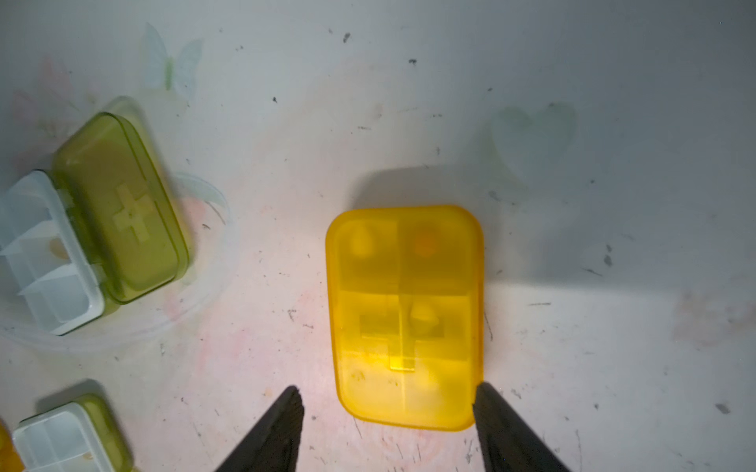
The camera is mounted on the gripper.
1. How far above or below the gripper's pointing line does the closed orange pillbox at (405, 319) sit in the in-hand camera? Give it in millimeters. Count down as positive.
-10
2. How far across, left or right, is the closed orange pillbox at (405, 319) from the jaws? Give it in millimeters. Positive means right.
+10
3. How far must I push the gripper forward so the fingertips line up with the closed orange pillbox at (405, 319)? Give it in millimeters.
26
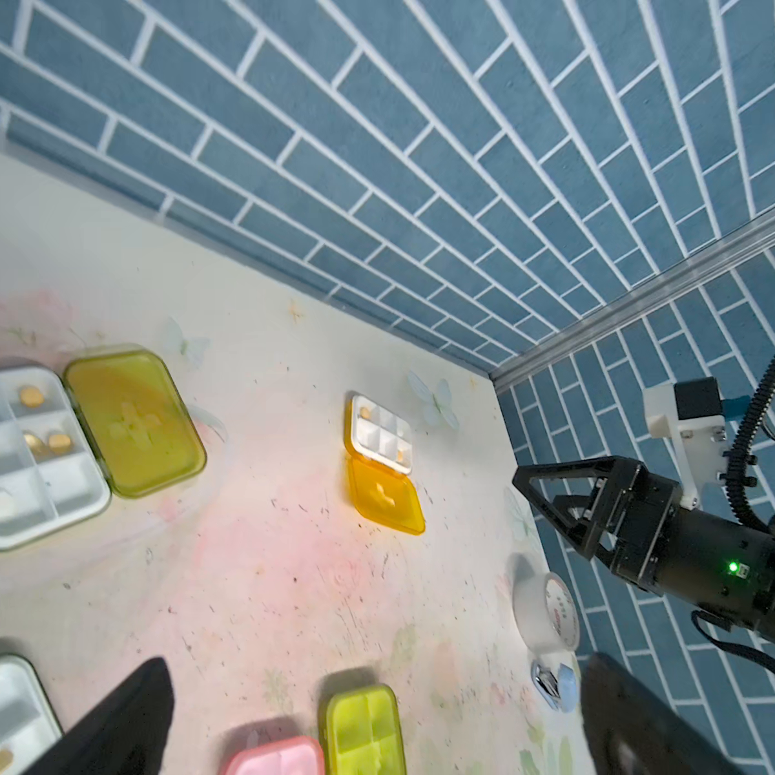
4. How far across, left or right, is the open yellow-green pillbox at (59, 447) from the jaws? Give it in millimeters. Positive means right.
-200
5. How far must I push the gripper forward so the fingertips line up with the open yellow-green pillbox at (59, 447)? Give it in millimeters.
175
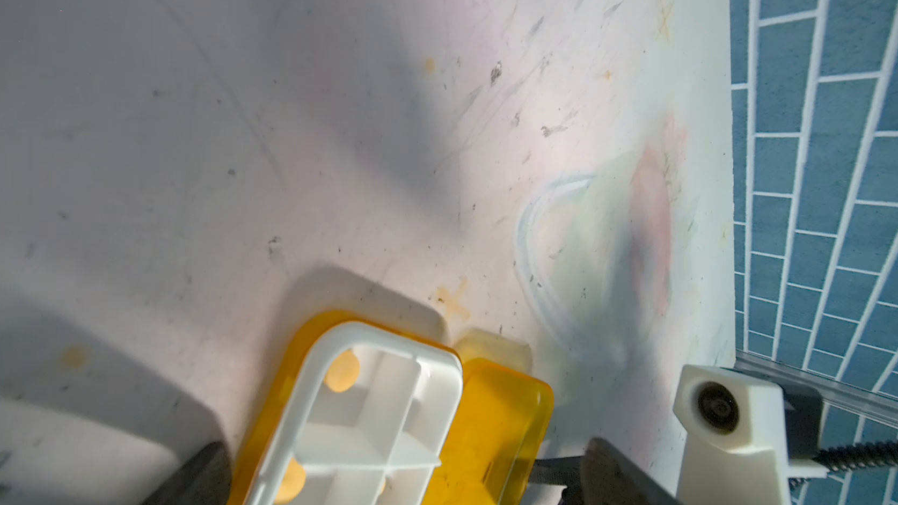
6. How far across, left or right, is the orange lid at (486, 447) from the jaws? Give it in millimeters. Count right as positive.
+33
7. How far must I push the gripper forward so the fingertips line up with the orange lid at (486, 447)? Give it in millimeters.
32
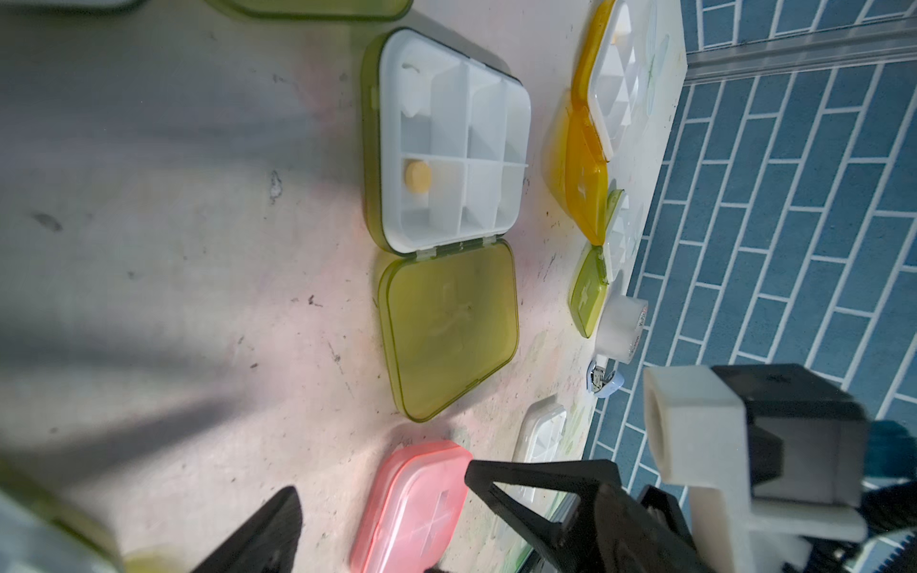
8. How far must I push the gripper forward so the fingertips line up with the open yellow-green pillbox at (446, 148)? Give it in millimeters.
84
